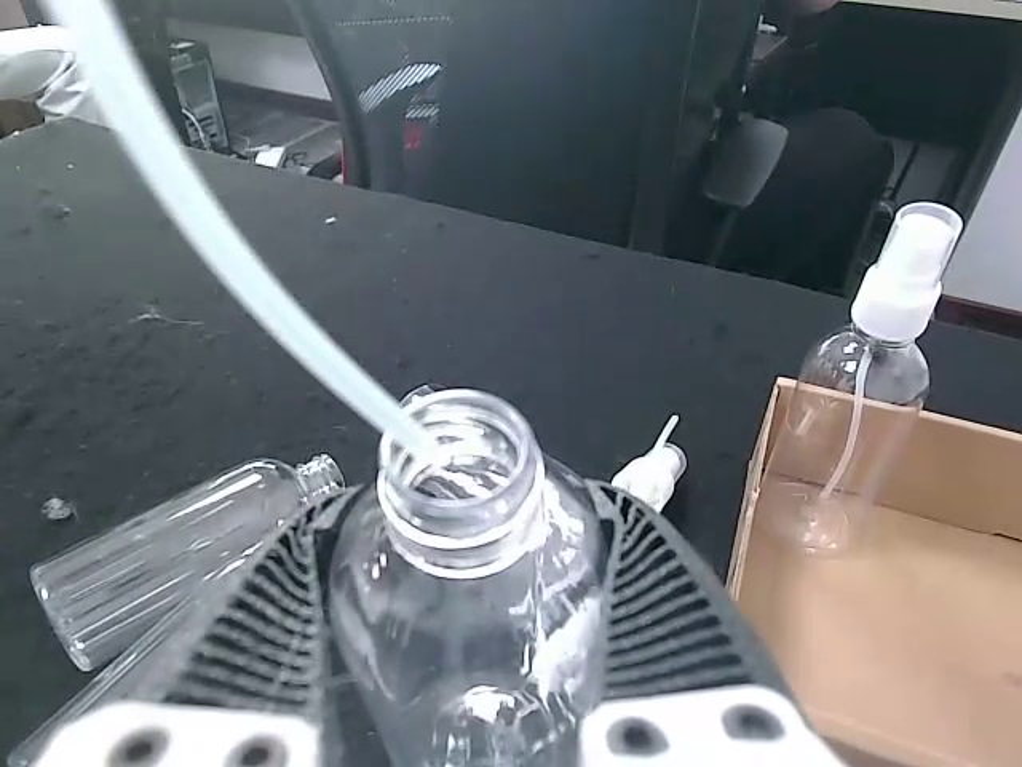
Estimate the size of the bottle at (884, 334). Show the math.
True size ≈ 13.4 cm
Edges: (794, 540), (941, 207)
Apparent size = √((941 - 794)² + (540 - 207)²) = 364 px
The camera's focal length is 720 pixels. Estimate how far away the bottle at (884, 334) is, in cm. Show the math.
Depth = focal length × true size / apparent size = 720 × 13.4 / 364 = 26.5 cm
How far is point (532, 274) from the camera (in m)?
0.418
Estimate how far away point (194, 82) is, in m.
1.908
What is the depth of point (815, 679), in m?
0.248
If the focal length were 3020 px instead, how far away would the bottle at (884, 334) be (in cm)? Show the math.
Depth = focal length × true size / apparent size = 3020 × 13.4 / 364 = 111.2 cm
